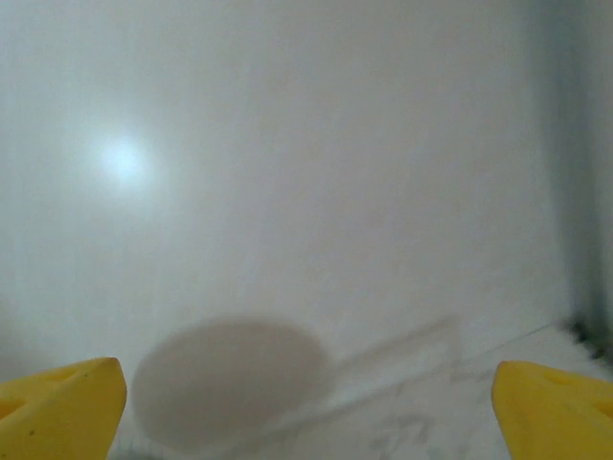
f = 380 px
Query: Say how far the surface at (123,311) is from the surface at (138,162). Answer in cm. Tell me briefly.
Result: distance from the surface at (123,311) to the surface at (138,162) is roughly 19.1 centimetres
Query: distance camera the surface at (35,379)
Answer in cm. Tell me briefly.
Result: Along the camera's viewing axis, the surface at (35,379) is 7.8 centimetres out.
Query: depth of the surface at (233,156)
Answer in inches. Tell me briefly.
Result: The camera sees the surface at (233,156) at a depth of 14.7 inches.
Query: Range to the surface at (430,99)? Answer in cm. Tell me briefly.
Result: The surface at (430,99) sits 37.3 centimetres from the camera.
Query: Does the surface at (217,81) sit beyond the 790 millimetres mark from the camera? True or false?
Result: false
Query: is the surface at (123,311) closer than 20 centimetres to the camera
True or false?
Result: false
